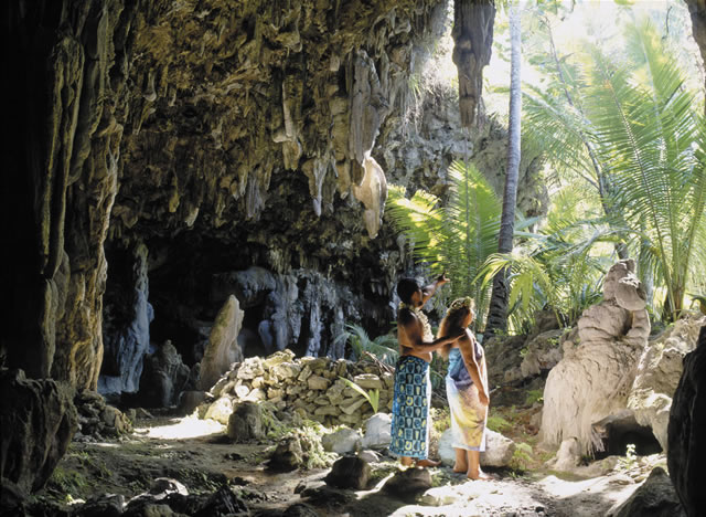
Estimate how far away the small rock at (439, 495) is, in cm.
453.9
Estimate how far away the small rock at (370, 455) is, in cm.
595.7
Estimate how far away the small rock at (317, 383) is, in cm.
903.9
